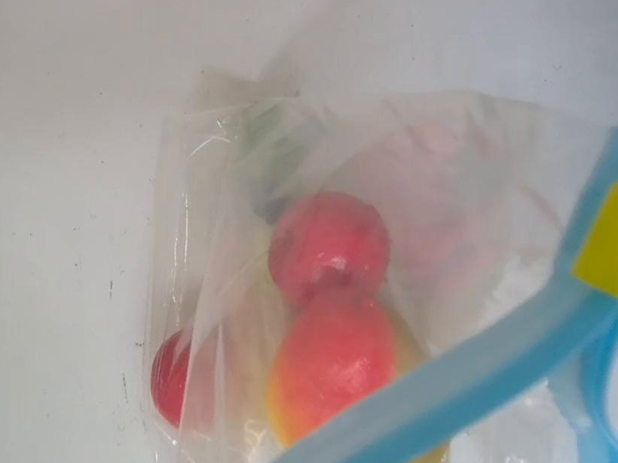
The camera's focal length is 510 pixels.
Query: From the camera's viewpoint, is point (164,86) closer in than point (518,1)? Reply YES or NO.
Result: NO.
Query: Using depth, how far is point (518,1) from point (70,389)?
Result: 0.38 meters.
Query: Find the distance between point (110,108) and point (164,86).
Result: 0.05 meters.
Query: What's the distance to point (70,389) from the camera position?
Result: 0.36 meters.
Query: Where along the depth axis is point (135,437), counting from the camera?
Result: 0.35 meters.
